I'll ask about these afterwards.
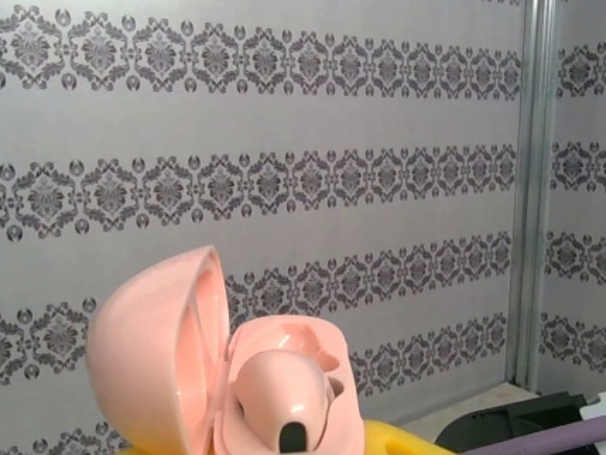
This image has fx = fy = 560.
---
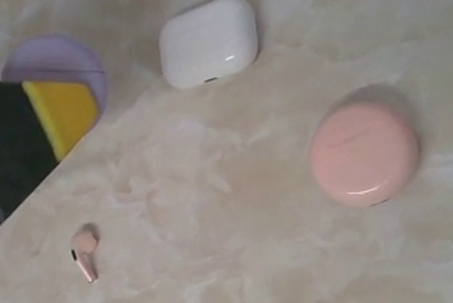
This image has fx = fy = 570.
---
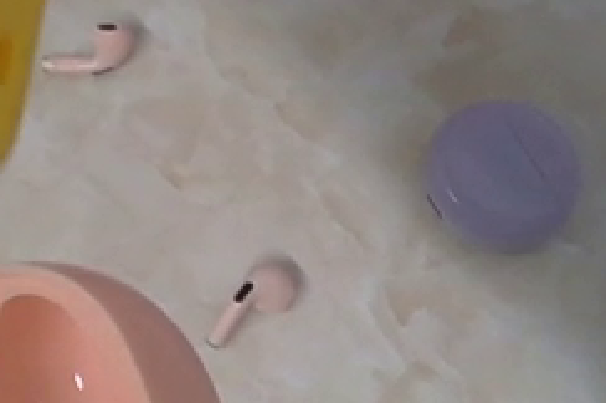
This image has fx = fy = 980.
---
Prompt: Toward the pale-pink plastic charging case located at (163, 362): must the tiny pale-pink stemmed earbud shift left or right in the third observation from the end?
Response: left

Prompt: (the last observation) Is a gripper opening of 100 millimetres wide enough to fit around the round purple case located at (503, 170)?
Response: yes

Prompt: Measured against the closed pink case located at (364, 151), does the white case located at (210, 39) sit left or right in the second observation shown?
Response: left

